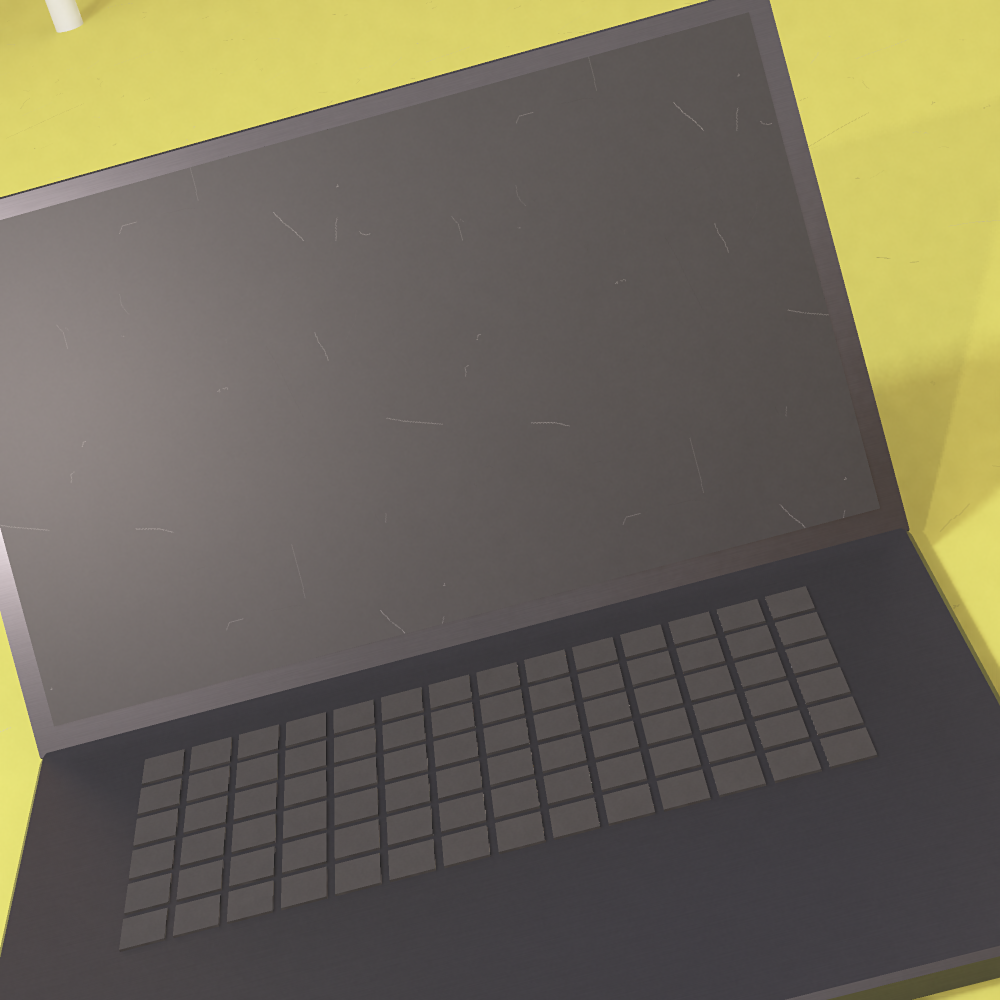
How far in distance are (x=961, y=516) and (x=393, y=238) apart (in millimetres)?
252

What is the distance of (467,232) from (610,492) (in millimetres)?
117

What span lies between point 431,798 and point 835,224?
0.50 meters

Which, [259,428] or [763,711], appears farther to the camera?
[259,428]

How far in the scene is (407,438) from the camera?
78.4 centimetres

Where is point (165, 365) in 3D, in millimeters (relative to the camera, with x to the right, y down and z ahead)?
(-132, -53, 788)

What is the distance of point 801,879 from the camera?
617mm

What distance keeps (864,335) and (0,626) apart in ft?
1.41

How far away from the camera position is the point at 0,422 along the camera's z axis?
79.1cm

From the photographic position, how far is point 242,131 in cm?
78.4

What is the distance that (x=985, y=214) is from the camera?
3.414 ft

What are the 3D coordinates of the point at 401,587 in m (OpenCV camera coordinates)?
(-0.039, 0.035, 0.786)

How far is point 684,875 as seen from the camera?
0.63 m

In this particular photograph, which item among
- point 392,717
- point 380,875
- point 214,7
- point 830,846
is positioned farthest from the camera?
point 214,7

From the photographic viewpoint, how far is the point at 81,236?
78.8 centimetres

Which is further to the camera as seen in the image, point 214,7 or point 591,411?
point 214,7

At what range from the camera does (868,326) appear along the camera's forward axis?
3.158 feet
